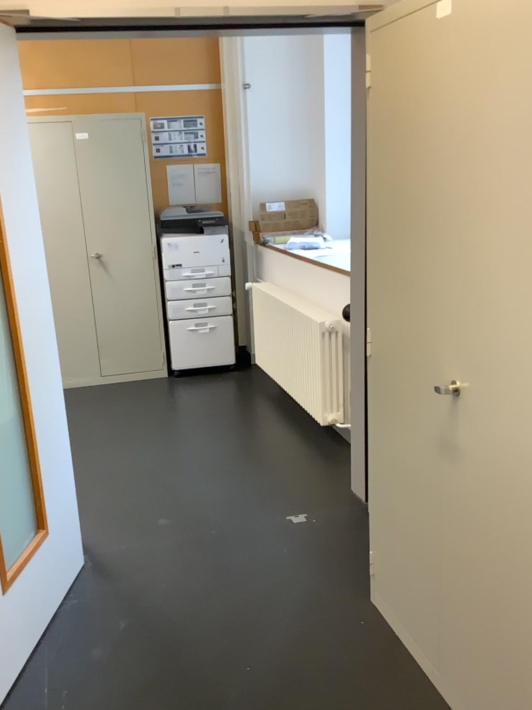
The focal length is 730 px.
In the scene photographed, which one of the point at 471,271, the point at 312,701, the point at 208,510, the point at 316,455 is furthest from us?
the point at 316,455

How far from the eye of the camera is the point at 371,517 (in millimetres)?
2463

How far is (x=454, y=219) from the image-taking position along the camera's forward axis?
1.78 meters

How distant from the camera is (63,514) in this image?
2.65 meters

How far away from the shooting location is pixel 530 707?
165 centimetres

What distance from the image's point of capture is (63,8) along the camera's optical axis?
256 centimetres

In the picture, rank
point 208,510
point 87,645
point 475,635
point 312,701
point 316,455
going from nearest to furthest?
point 475,635, point 312,701, point 87,645, point 208,510, point 316,455

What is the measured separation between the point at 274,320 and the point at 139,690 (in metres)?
2.86

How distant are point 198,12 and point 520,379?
1841 millimetres

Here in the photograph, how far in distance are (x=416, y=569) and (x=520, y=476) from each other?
714mm

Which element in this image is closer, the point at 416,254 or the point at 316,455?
the point at 416,254

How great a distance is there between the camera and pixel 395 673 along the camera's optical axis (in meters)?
2.22

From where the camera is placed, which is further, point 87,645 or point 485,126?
point 87,645

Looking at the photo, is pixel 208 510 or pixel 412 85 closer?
pixel 412 85

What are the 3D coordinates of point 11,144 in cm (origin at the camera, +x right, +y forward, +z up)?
(-82, 235, 68)

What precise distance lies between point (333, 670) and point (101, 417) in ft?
9.19

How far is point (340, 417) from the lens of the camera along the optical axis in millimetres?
3608

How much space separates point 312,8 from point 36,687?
2379 mm

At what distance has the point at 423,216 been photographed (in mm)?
1936

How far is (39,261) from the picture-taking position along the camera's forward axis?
102 inches

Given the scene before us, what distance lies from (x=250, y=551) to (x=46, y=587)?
847mm

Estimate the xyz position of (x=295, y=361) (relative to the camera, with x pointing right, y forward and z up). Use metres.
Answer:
(0.18, 4.44, -0.04)

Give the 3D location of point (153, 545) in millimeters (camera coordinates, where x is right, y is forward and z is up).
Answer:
(-476, 3064, -804)
